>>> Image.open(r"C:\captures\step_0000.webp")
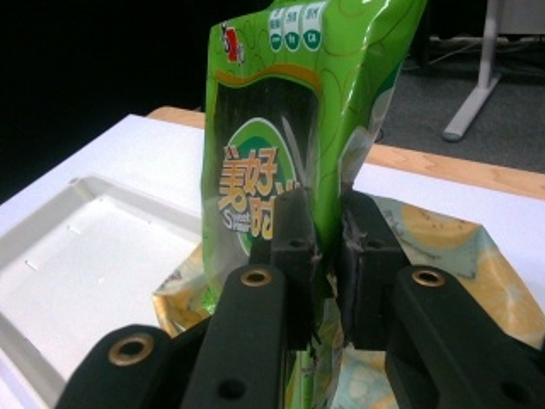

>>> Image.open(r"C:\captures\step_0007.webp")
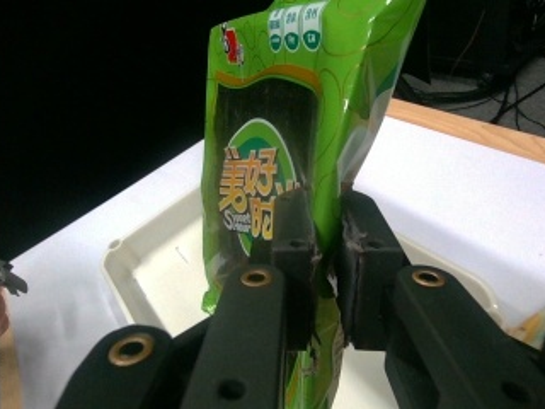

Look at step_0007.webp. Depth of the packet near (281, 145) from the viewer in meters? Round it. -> Approximately 0.12 m
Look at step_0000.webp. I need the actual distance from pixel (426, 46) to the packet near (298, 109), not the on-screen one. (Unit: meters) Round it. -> Approximately 1.88 m
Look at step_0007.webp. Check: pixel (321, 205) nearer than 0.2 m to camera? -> Yes
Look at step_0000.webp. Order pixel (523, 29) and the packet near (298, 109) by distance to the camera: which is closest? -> The packet near (298, 109)
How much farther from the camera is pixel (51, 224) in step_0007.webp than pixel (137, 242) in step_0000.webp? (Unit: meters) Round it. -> 0.16 m
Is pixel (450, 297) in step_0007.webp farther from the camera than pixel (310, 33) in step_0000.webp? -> No
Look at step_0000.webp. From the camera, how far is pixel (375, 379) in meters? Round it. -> Approximately 0.26 m
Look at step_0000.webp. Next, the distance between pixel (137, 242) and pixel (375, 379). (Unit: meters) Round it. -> Approximately 0.31 m
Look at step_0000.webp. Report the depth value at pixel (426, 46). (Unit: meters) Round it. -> Approximately 1.69 m
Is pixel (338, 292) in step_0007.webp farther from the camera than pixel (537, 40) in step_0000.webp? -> No
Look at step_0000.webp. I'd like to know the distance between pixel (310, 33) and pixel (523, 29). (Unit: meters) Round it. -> Approximately 1.68 m
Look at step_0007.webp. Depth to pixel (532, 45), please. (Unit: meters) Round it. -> Approximately 1.46 m
